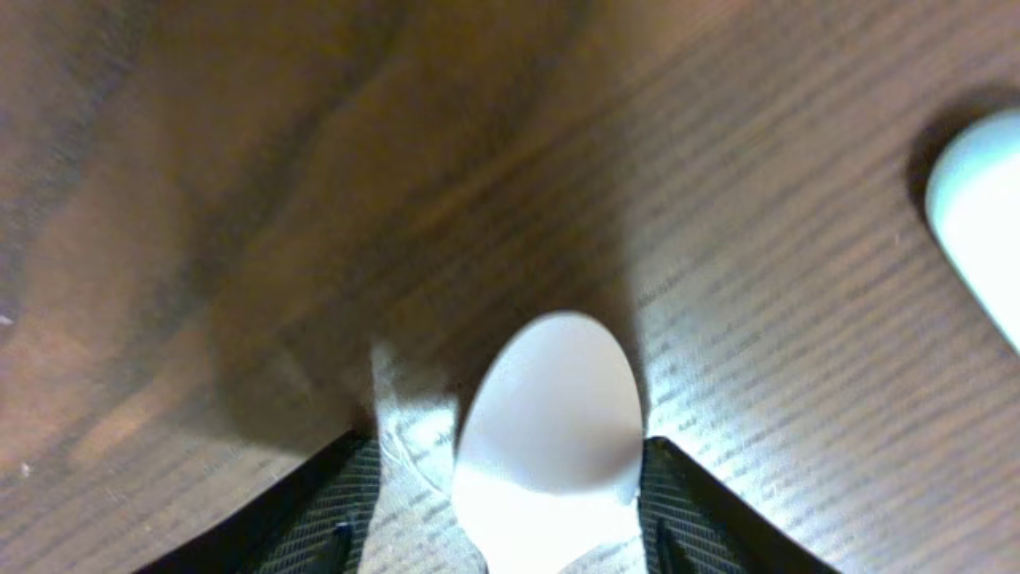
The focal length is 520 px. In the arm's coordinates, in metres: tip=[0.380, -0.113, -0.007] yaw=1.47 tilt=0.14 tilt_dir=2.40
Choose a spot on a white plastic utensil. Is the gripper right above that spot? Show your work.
White plastic utensil: pixel (547, 469)
Going straight down, the gripper lands at: (504, 474)
Offset right in the picture: about 0.008 m
Offset up in the picture: about 0.002 m
Picture right, in the arm's axes = (cos(yaw), sin(yaw)) = (cos(1.47), sin(1.47)) = (0.101, 0.995)
Picture up, in the arm's axes = (-sin(yaw), cos(yaw)) = (-0.995, 0.101)
Move = offset right * picture right + offset up * picture up = 0.008 * (0.101, 0.995) + 0.002 * (-0.995, 0.101) = (-0.001, 0.008) m
Target = tip + move = (0.380, -0.113) + (-0.001, 0.008) = (0.379, -0.105) m
Distance to move = sqrt((-0.001)^2 + 0.008^2) = 0.008 m
Lined up (within 0.02 m)? 0.008 < 0.02, so yes
